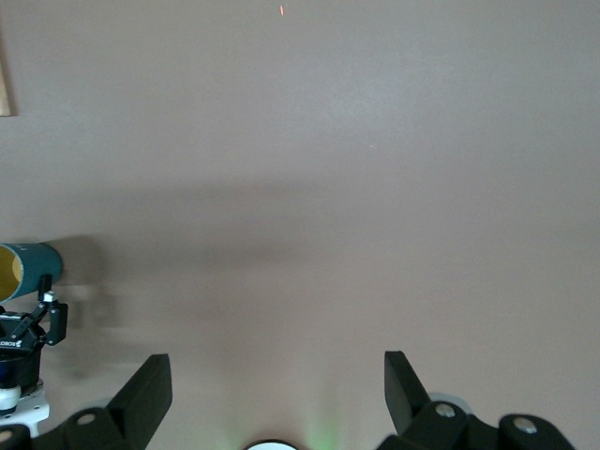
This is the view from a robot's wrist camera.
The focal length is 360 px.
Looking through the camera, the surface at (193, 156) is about 56 cm away.
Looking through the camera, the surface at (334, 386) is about 65 cm away.
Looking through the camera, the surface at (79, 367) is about 65 cm away.
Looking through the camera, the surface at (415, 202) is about 57 cm away.
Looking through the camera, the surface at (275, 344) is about 63 cm away.
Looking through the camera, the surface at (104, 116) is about 54 cm away.
